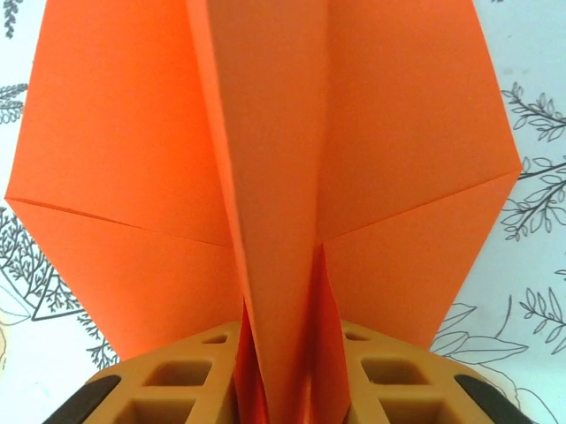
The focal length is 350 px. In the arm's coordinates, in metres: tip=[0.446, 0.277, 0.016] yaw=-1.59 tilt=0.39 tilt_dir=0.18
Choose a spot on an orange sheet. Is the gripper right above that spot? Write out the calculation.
Orange sheet: pixel (302, 162)
Spot straight below the gripper: (286, 338)
Gap right in the picture ≈ 0.004 m
Gap up in the picture ≈ 0.046 m
Picture right, in the arm's axes = (cos(yaw), sin(yaw)) = (cos(-1.59), sin(-1.59)) = (-0.019, -1.000)
Picture up, in the arm's axes = (-sin(yaw), cos(yaw)) = (1.000, -0.019)
Move = gap right × picture right + gap up × picture up = 0.004 × (-0.019, -1.000) + 0.046 × (1.000, -0.019) = (0.046, -0.005) m
Target = tip + move = (0.446, 0.277) + (0.046, -0.005) = (0.492, 0.272) m
Length of the move = √(0.046² + (-0.005)²) = 0.046 m
Lined up (within 0.02 m)? 0.046 ≥ 0.02, so no
